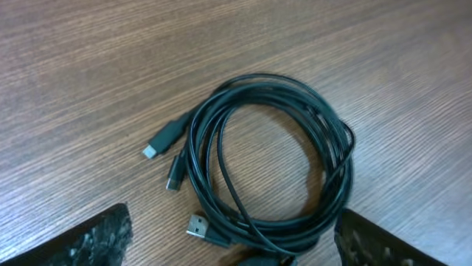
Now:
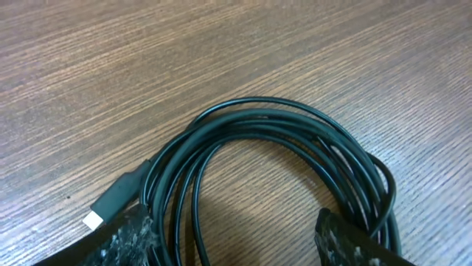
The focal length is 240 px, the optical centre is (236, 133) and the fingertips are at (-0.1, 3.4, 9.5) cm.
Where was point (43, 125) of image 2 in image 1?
[103, 81]
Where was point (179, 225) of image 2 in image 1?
[208, 158]
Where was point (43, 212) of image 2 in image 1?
[110, 144]
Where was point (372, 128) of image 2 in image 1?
[345, 104]
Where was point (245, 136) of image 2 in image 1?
[255, 101]
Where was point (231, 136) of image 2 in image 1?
[246, 101]
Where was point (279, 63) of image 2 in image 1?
[282, 49]
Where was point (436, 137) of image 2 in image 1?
[388, 114]
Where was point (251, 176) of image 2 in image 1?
[258, 130]
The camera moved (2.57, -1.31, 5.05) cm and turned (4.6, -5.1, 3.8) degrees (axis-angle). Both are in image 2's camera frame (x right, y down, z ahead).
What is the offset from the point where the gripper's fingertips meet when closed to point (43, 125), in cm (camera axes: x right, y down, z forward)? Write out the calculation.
Match in image 1: (103, 81)
Lens distortion: small
Without the rotation = (103, 81) rotated by (-4.6, 5.1, -3.8) degrees = (129, 110)
Disparity in x = 129 - 43 = 86 px
Pixels from centre = 129 - 236 = -107 px
Depth = (focal length · move right - pixels from centre · move ahead) / disparity = (240 · 2.57 - (-107) · 5.05) / 86 = (616.8 - (-540.35)) / 86 = 1157.15 / 86 = 13.5 cm
Right of the camera ≈ -11.0 cm
Down from the camera ≈ -0.4 cm
Offset = (right, down, depth) - fingertips = (-11.0, -0.4, 13.5) - (-0.1, 3.4, 9.5) = (-10.9, -3.8, 4.0) cm
Between the fingers? no
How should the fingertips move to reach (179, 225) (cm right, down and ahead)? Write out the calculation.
Match in image 1: (208, 158)
Lens distortion: small
Without the rotation = (208, 158) rotated by (-4.6, 5.1, -3.8) degrees = (232, 179)
Disparity in x = 232 - 179 = 53 px
Pixels from centre = 232 - 236 = -4 px
Depth = (focal length · move right - pixels from centre · move ahead) / disparity = (240 · 2.57 - (-4) · 5.05) / 53 = (616.8 - (-20.2)) / 53 = 637 / 53 = 12.0 cm
Right of the camera = (x - centre x) · depth / focal length = (179 - 236) · 12.0 / 240 = -2.9 cm
Down from the camera = (y - centre y) · depth / focal length = (225 - 133) · 12.0 / 240 = 4.6 cm
Offset = (right, down, depth) - fingertips = (-2.9, 4.6, 12.0) - (-0.1, 3.4, 9.5) = (-2.8, 1.2, 2.5) cm
Between the fingers? no
